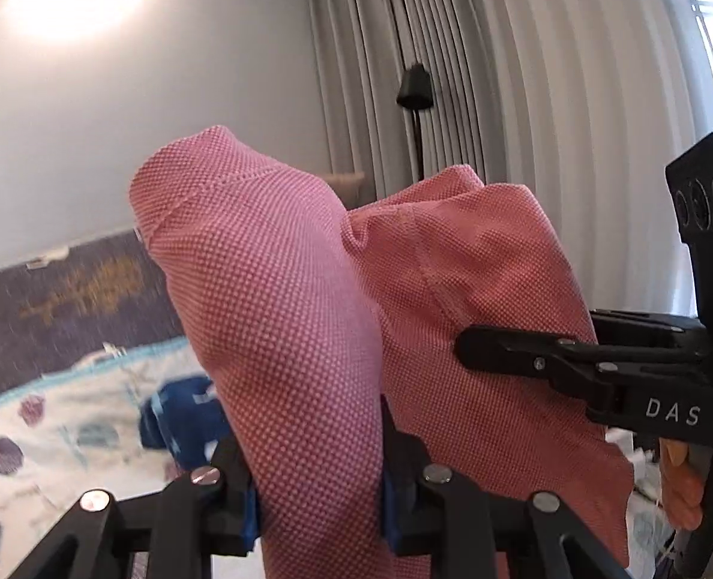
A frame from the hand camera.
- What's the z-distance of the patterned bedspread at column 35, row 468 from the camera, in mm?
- Roughly 502 mm.
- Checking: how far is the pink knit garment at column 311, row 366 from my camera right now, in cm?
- It's roughly 9.3 cm from the lens.
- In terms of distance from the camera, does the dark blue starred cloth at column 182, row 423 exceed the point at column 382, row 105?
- No
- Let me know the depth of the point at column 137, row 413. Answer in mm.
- It's about 716 mm away.
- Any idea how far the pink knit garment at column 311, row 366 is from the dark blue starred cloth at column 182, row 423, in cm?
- My estimate is 48.9 cm.
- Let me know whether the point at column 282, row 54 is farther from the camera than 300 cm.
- No
